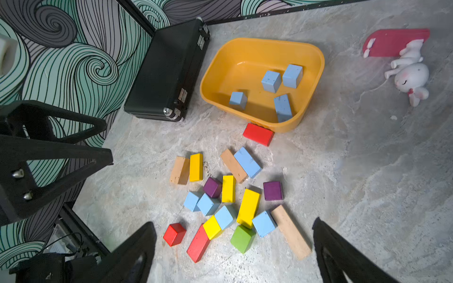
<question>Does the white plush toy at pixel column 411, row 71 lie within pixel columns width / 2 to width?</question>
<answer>Yes</answer>
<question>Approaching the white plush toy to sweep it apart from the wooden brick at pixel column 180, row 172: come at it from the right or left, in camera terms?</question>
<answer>Left</answer>
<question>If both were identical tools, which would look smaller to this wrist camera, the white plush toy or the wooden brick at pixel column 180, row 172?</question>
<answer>The wooden brick</answer>
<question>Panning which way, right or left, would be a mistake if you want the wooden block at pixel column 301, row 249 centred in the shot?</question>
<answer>Left</answer>
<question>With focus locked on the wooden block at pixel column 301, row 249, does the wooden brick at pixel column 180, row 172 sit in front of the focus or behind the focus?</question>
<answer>Behind the focus</answer>
